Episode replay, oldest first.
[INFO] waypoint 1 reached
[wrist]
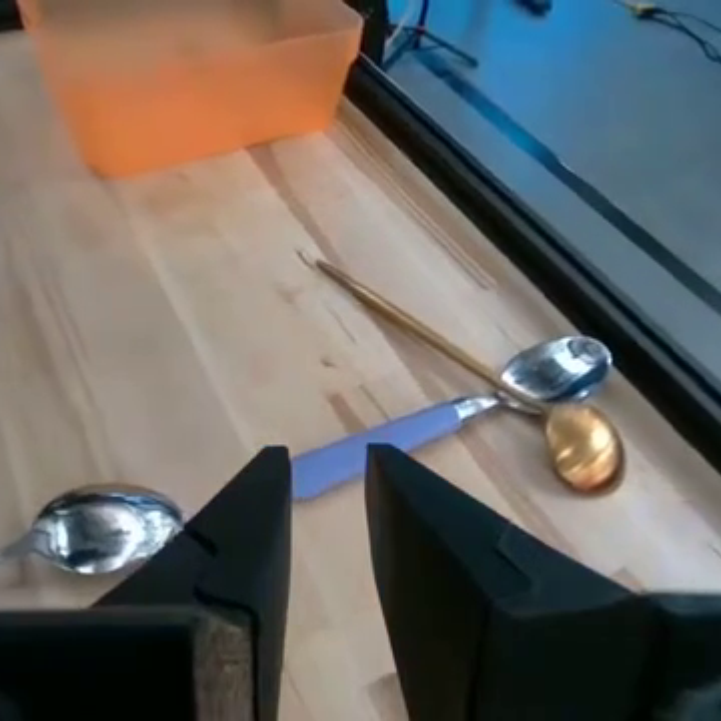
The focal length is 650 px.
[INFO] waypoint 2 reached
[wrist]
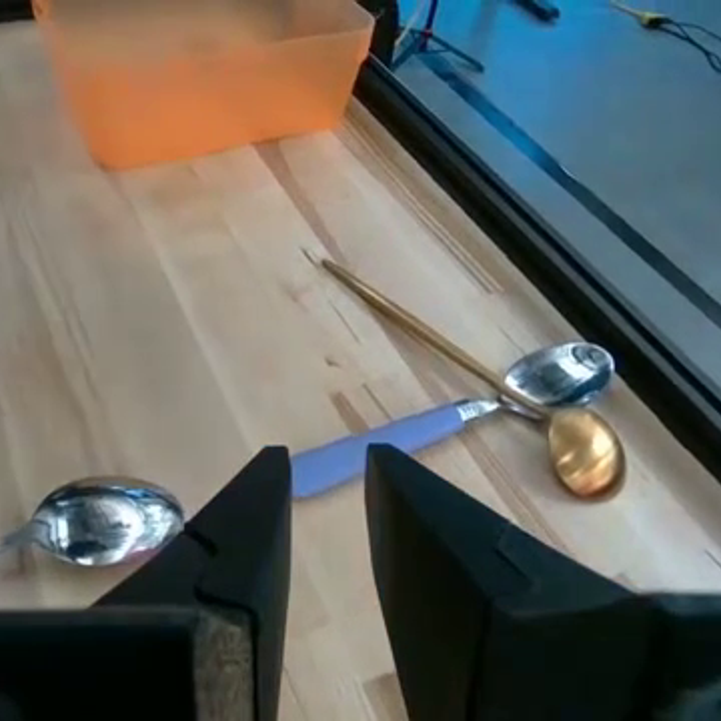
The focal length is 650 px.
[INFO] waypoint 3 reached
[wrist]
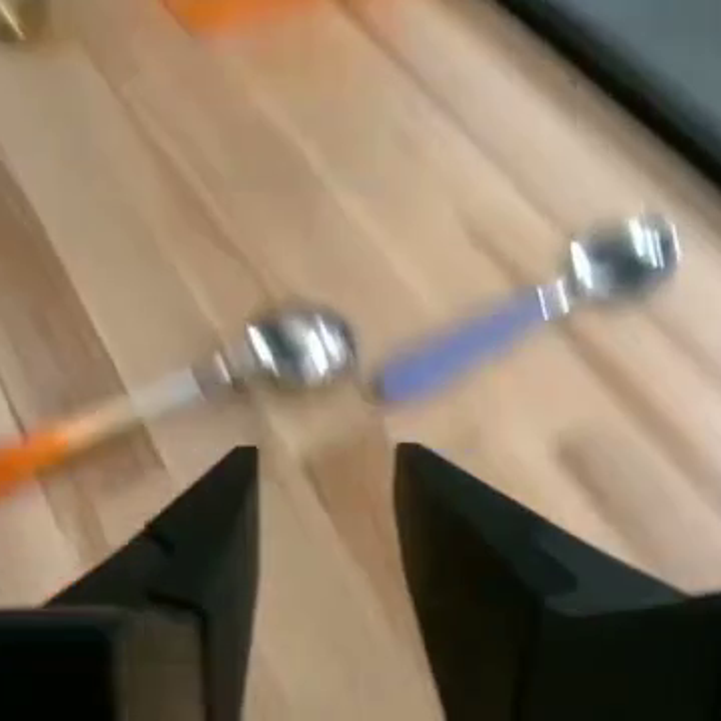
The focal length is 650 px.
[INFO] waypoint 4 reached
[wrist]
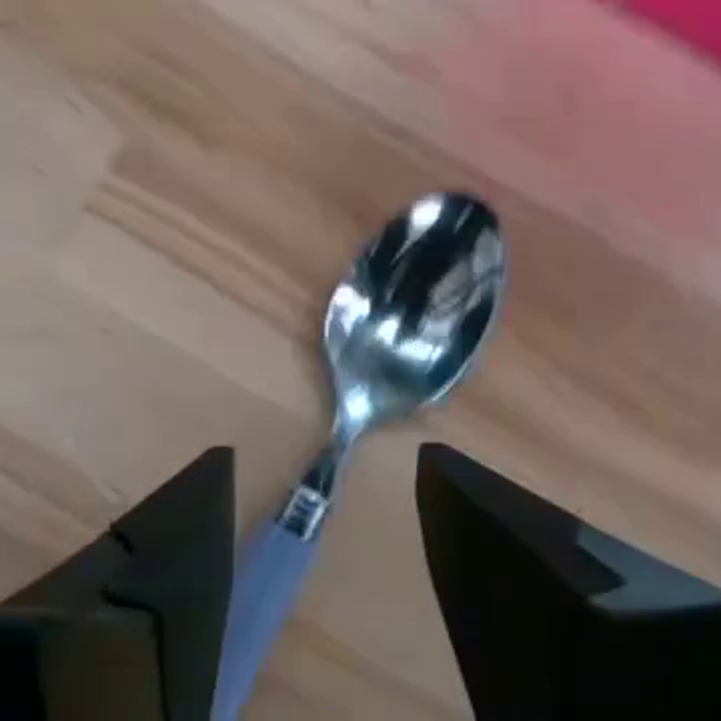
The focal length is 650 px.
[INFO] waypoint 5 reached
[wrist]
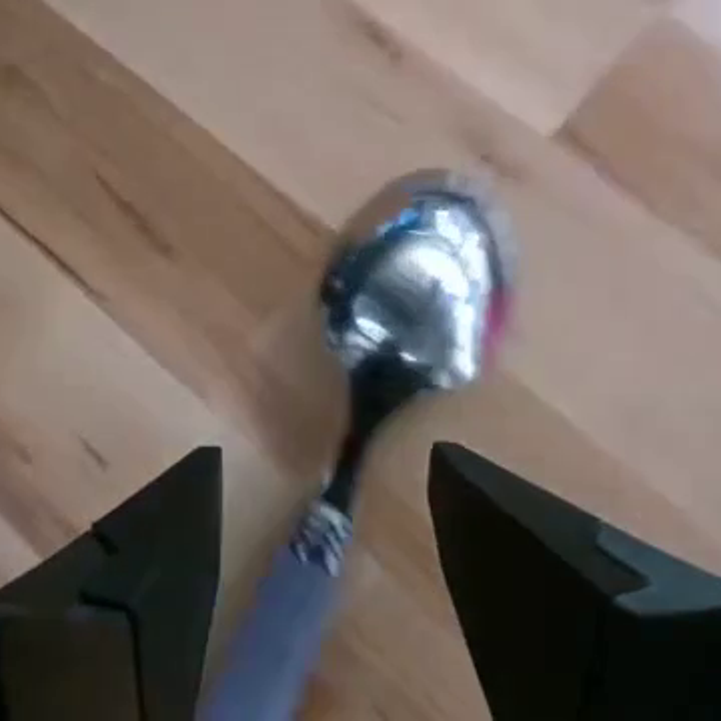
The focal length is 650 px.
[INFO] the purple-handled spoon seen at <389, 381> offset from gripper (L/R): right by 13 millimetres
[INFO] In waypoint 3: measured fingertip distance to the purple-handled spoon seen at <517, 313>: 211 millimetres
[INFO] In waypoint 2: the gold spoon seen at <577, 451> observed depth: 271 millimetres
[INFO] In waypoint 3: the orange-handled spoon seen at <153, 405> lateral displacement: left by 57 millimetres
